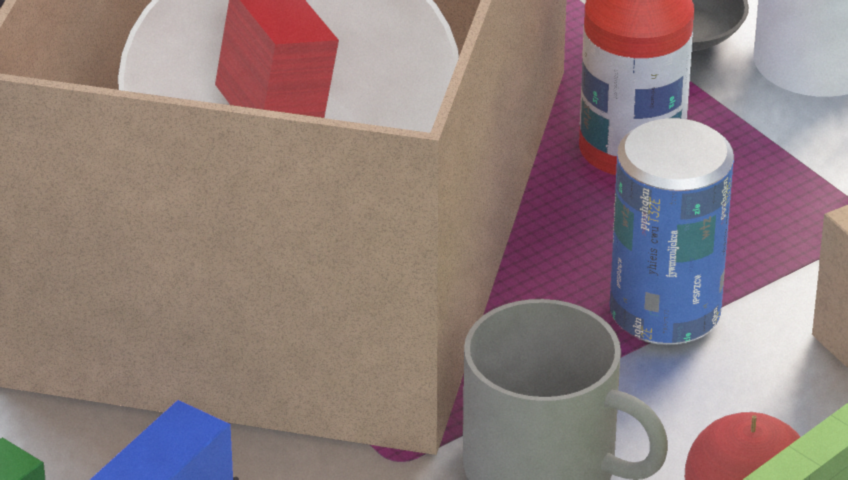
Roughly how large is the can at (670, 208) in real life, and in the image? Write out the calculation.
Physical size ~ 13.4 cm
Edges: (660, 344), (678, 119)
Size in pixels = sqrt((678 - 660)**2 + (344 - 119)**2) = 226 px
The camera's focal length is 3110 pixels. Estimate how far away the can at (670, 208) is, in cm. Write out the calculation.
Distance = focal length * physical size / size in pixels = 3110 * 13.4 / 226 = 184.4 cm
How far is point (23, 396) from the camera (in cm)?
178.3
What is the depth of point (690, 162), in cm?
175.5
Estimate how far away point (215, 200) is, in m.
1.67
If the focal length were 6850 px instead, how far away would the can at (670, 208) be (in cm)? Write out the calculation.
Distance = focal length * physical size / size in pixels = 6850 * 13.4 / 226 = 406.2 cm
